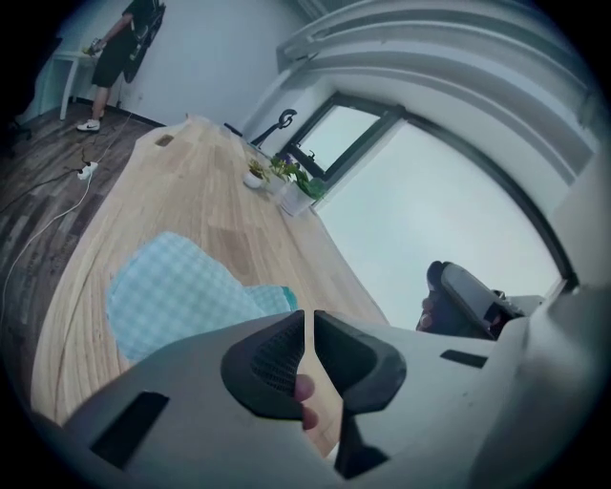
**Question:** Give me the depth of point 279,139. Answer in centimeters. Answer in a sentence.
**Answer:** Looking through the camera, point 279,139 is about 148.9 centimeters away.

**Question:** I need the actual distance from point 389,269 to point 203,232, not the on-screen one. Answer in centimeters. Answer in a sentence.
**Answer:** Between point 389,269 and point 203,232, the distance is 94.9 centimeters.

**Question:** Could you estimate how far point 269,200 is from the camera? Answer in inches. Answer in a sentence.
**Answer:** Looking through the camera, point 269,200 is about 18.6 inches away.

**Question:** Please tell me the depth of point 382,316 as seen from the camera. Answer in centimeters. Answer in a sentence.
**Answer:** In camera coordinates, point 382,316 has a depth of 47.5 centimeters.

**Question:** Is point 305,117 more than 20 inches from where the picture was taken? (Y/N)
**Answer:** Y

